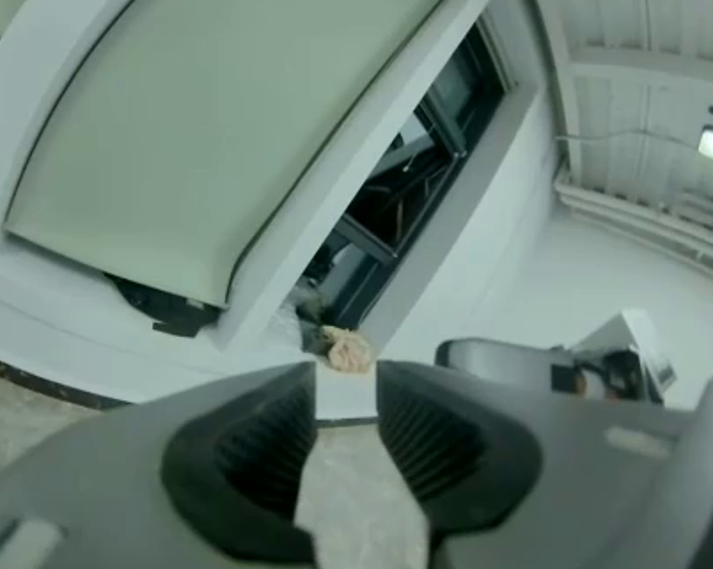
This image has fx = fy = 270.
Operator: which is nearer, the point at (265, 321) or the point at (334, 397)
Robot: the point at (265, 321)
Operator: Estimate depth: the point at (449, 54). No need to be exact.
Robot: about 75 centimetres
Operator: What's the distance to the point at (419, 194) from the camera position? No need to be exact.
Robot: about 155 centimetres
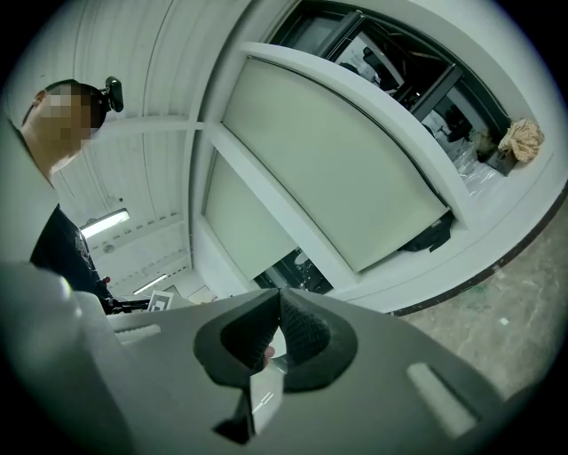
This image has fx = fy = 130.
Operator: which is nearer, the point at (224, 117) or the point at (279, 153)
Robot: the point at (279, 153)
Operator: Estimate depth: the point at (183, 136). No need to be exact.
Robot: about 121 centimetres
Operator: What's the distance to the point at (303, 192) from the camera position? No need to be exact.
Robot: about 97 centimetres
